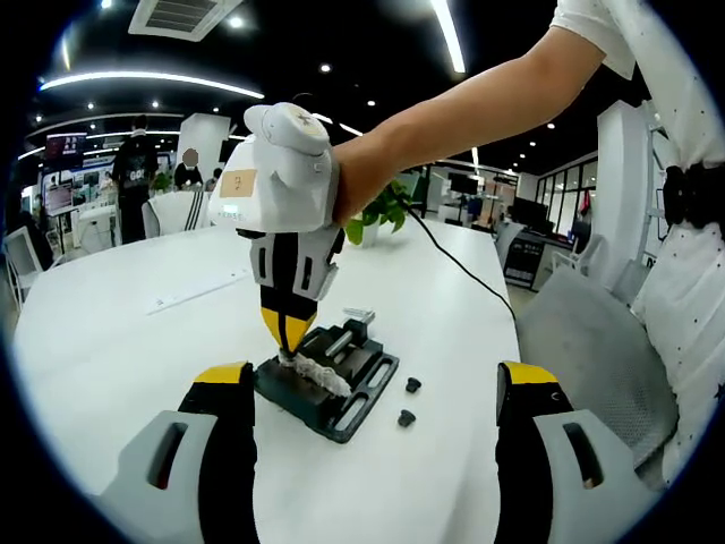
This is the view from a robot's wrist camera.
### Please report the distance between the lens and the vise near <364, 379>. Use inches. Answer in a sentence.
The vise near <364, 379> appears at a camera distance of 10.4 in.

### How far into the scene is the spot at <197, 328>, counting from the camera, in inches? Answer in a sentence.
In camera coordinates, the spot at <197, 328> has a depth of 12.0 in.

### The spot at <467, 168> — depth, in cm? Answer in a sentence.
From where the picture was taken, the spot at <467, 168> is about 552.5 cm away.

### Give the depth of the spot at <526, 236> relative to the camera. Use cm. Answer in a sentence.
From where the picture was taken, the spot at <526, 236> is about 247.0 cm away.

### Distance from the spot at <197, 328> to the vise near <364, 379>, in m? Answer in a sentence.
A straight line from the vise near <364, 379> to the spot at <197, 328> would be 0.277 m long.

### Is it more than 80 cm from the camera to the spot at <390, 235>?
yes

